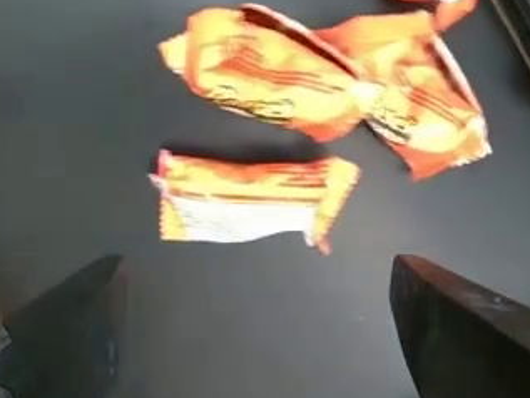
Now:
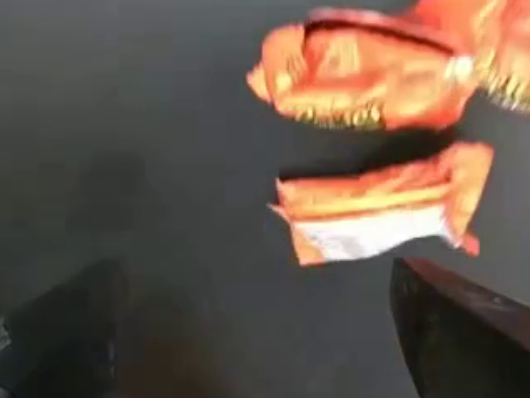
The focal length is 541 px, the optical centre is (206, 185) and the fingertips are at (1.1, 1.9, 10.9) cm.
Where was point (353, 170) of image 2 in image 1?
[235, 158]
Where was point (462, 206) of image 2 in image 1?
[326, 211]
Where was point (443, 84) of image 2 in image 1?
[344, 101]
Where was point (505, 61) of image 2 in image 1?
[389, 96]
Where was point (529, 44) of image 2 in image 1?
[406, 88]
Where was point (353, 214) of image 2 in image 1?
[234, 200]
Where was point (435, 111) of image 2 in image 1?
[331, 122]
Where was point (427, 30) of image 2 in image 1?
[341, 52]
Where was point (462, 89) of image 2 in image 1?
[356, 109]
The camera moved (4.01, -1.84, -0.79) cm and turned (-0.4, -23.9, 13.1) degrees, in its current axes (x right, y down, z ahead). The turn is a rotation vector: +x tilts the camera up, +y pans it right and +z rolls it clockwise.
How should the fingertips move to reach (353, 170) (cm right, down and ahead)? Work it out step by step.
Same point in image 1: (235, 158)
Lens distortion: small
With the camera's turn undone = (235, 158) rotated by (0.4, 23.9, -13.1) degrees = (470, 116)
Parallax in x = 470 − 353 = 117 px
Pixels from centre = 470 − 206 = 264 px
Depth = (focal length × move right − pixels from centre × move ahead) ÷ parallax = (541 × 4.01 − 264 × (-0.79)) ÷ 117 = (2169.41 − (-208.56)) ÷ 117 = 2377.97 ÷ 117 = 20.3 cm
Right of the camera = (x − centre x) × depth ÷ focal length = (353 − 206) × 20.3 ÷ 541 = 5.5 cm
Down from the camera = (y − centre y) × depth ÷ focal length = (170 − 185) × 20.3 ÷ 541 = -0.6 cm
Offset = (right, down, depth) − fingertips = (5.5, -0.6, 20.3) − (1.1, 1.9, 10.9) = (4.4, -2.5, 9.4) cm
Between the fingers? no
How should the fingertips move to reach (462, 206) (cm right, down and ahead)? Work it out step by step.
Same point in image 1: (326, 211)
Lens distortion: small
With the camera's turn undone = (326, 211) rotated by (0.4, 23.9, -13.1) degrees = (606, 149)
Parallax in x = 606 − 462 = 144 px
Pixels from centre = 606 − 206 = 400 px
Depth = (focal length × move right − pixels from centre × move ahead) ÷ parallax = (541 × 4.01 − 400 × (-0.79)) ÷ 144 = (2169.41 − (-316)) ÷ 144 = 2485.41 ÷ 144 = 17.3 cm
Right of the camera = (x − centre x) × depth ÷ focal length = (462 − 206) × 17.3 ÷ 541 = 8.2 cm
Down from the camera = (y − centre y) × depth ÷ focal length = (206 − 185) × 17.3 ÷ 541 = 0.7 cm
Offset = (right, down, depth) − fingertips = (8.2, 0.7, 17.3) − (1.1, 1.9, 10.9) = (7.1, -1.2, 6.4) cm
Between the fingers? no
